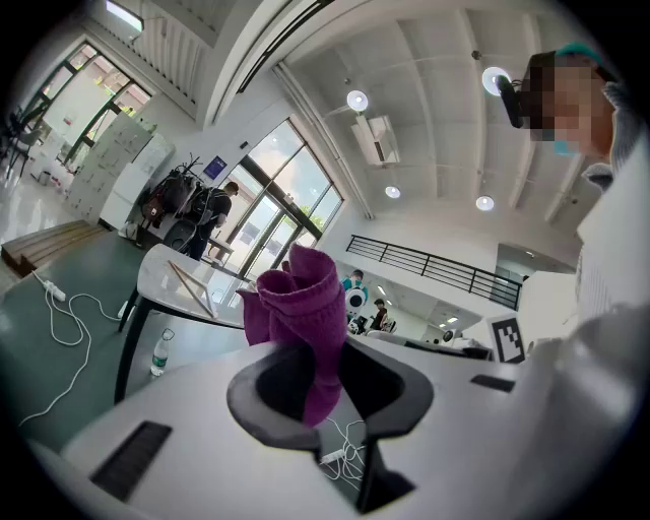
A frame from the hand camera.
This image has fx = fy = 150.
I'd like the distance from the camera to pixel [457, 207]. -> About 4.503 meters.
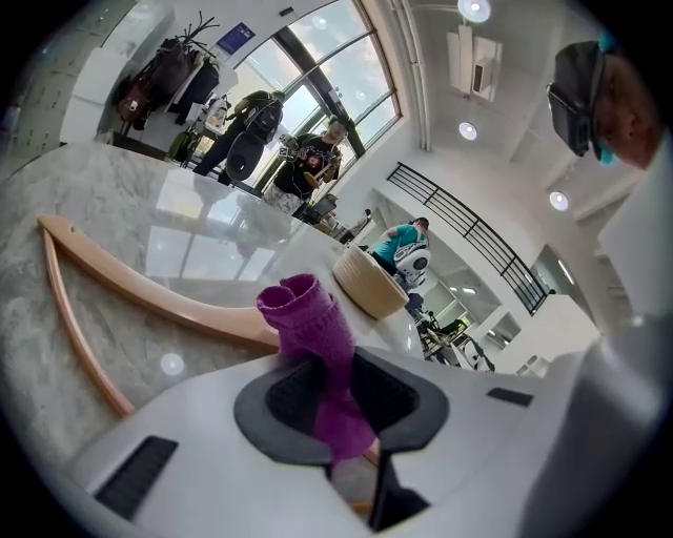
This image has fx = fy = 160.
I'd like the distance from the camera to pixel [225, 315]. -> About 0.112 meters.
